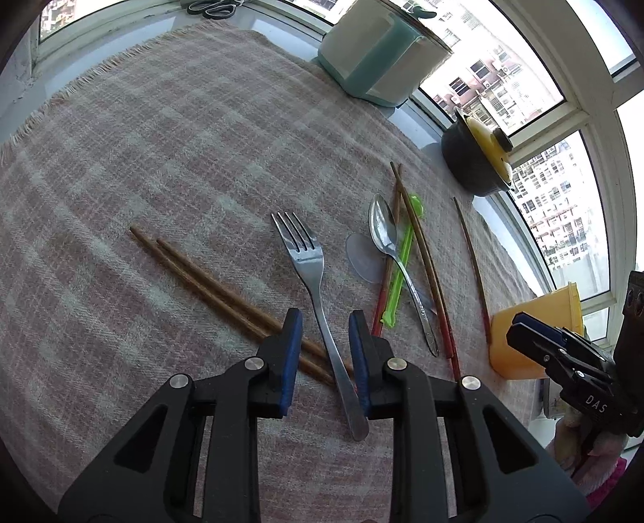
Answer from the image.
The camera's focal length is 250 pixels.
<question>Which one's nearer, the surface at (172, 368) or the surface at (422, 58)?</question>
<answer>The surface at (172, 368)</answer>
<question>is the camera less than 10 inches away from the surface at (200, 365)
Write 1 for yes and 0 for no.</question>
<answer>1</answer>
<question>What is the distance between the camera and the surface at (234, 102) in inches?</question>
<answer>Around 7.5 inches</answer>
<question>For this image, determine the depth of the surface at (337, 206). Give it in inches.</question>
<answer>Around 8.2 inches</answer>
